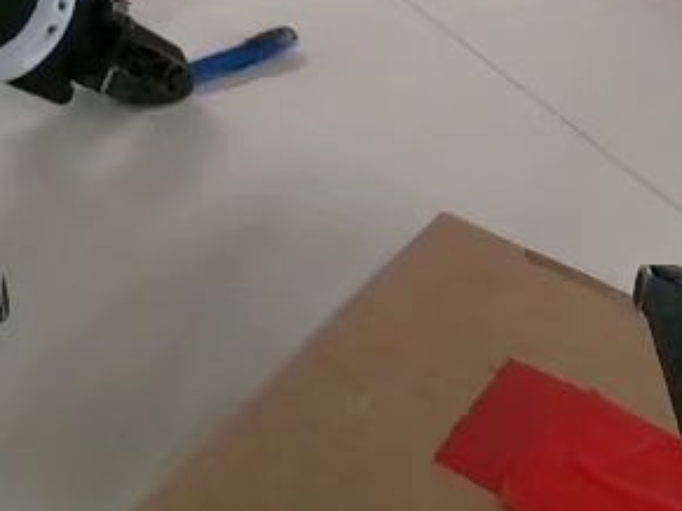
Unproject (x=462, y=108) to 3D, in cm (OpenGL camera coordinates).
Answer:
(6.8, 8.3, -52.2)

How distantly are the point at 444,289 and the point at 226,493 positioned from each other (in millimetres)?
104

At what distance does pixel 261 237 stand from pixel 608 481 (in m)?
0.193

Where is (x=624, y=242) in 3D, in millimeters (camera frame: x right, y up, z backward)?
(131, 6, -436)

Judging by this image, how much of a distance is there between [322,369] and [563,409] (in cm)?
6.2

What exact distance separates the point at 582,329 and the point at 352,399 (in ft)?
0.259

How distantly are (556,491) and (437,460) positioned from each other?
27mm

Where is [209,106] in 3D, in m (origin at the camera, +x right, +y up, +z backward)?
(-0.066, 0.075, -0.460)

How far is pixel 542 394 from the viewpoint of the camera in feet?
0.791

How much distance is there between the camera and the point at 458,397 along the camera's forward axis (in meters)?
0.236

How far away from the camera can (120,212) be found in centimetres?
36.8

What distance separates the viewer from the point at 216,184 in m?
0.402

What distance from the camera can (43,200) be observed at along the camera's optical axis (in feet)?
1.196

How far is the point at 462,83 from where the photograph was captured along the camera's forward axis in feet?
1.813

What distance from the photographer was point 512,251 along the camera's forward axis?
300 mm

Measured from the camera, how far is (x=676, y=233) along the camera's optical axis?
45.5 centimetres

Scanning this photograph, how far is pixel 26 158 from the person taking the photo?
1.267ft

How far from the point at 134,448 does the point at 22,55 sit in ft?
0.565
